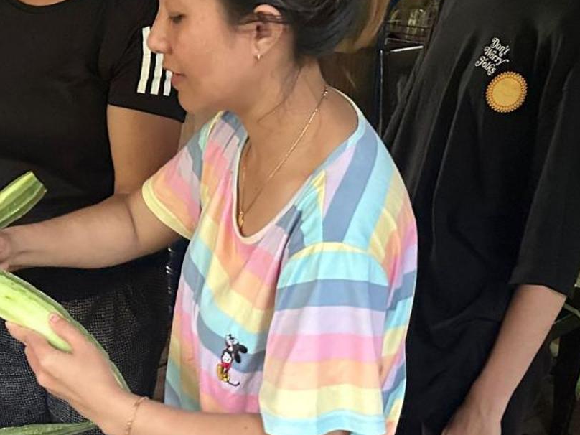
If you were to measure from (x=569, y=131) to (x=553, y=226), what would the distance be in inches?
6.9

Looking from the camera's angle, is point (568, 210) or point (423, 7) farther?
point (423, 7)

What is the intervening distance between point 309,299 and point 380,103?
272cm

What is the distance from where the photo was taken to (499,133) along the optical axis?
1.99 metres

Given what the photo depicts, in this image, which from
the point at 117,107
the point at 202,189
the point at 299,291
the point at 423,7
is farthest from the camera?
the point at 423,7

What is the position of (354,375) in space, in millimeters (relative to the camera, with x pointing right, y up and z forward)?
(77, -192, 1211)

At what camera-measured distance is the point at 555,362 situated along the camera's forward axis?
13.2 ft

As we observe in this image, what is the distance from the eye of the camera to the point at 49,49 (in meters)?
2.00

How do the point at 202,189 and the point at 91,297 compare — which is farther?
the point at 91,297

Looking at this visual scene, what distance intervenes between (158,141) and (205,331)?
0.61m

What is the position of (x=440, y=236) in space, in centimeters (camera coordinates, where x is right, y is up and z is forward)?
(30, -4, 205)

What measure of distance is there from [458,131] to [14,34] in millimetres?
927

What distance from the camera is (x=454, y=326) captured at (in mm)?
2072

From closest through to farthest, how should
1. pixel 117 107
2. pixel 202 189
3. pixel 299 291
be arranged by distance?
pixel 299 291, pixel 202 189, pixel 117 107

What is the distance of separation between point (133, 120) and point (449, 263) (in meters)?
0.70

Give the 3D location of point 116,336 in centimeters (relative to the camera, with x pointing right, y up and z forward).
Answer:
(-38, -26, 214)

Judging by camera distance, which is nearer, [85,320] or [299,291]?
[299,291]

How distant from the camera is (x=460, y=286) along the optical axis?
206cm

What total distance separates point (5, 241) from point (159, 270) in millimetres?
548

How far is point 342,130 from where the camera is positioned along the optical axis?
4.49ft

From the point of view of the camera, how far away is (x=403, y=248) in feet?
4.38

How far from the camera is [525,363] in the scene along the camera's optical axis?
197 centimetres

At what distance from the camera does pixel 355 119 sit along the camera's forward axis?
140 centimetres
